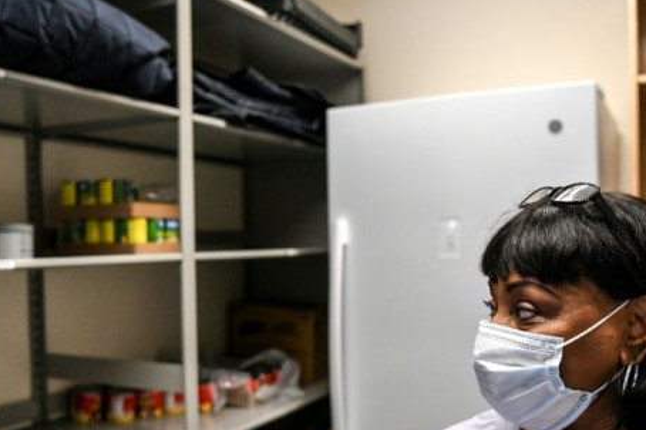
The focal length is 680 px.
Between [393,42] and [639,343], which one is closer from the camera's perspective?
[639,343]

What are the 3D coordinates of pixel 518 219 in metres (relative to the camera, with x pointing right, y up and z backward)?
(0.33, -0.01, -1.17)

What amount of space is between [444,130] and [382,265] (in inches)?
19.0

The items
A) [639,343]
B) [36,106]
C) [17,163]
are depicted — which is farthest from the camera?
[17,163]

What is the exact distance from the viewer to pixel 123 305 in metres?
2.46

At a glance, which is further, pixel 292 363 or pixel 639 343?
pixel 292 363

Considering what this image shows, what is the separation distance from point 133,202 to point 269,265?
131cm

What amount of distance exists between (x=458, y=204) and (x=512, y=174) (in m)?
0.19

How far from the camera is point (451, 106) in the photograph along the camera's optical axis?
220cm

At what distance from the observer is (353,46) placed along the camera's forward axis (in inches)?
116

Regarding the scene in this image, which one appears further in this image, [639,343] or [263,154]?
[263,154]

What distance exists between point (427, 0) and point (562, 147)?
1.18 m

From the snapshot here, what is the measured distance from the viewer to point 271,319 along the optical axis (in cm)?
289

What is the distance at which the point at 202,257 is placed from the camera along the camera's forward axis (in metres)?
2.01

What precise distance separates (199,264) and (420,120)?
3.88 feet

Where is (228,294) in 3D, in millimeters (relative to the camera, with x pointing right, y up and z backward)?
(-431, -360, -3071)

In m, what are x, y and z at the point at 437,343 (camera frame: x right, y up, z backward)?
(0.37, -0.42, -2.18)

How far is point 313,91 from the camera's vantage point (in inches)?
103

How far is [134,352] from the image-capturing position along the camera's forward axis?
2508mm

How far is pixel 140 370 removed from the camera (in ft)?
6.41

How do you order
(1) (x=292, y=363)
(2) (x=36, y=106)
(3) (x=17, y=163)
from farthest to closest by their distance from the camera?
1. (1) (x=292, y=363)
2. (3) (x=17, y=163)
3. (2) (x=36, y=106)

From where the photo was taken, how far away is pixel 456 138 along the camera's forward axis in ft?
7.17

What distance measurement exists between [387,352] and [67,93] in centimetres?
128
